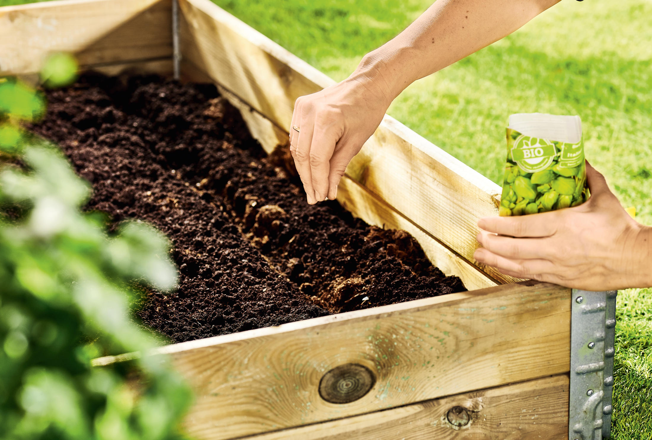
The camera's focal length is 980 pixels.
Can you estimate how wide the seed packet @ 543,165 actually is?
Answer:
The seed packet @ 543,165: about 9.0 centimetres.
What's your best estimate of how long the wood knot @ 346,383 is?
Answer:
My estimate is 6.3 centimetres.
